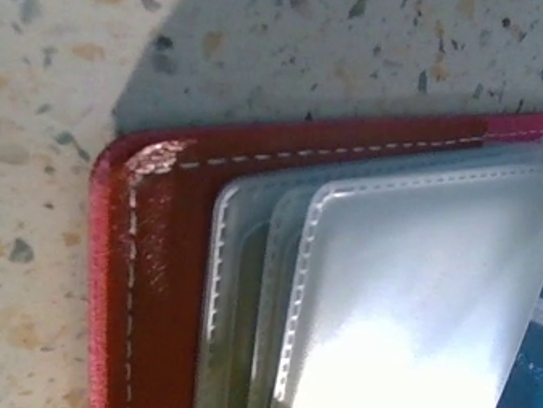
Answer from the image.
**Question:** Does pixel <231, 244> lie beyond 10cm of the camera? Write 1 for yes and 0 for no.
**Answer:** 0

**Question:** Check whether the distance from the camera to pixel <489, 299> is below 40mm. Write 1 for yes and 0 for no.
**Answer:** 0

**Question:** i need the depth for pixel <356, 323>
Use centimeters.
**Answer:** Close to 8.2cm.

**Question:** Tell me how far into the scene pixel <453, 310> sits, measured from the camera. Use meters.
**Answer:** Close to 0.095m.

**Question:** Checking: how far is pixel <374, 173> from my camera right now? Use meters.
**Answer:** It's 0.077m away.

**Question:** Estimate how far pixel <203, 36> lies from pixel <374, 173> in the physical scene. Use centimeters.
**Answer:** I'd say 2.7cm.

